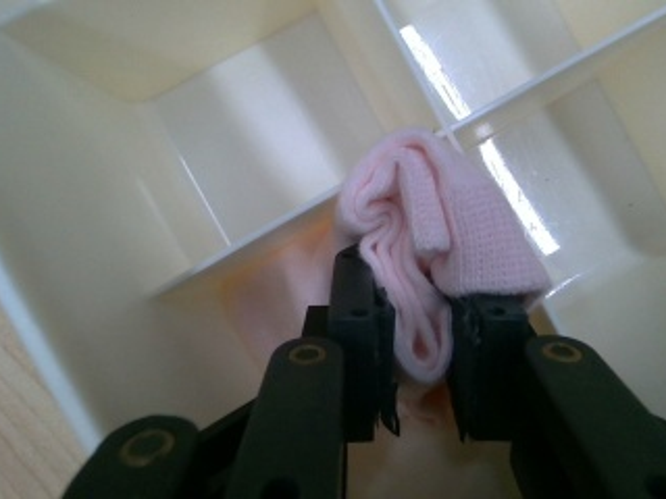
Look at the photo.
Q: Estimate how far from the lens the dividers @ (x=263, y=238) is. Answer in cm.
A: 9.0
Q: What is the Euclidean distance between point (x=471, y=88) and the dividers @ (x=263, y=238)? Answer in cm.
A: 8.0
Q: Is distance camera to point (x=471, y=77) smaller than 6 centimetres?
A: no
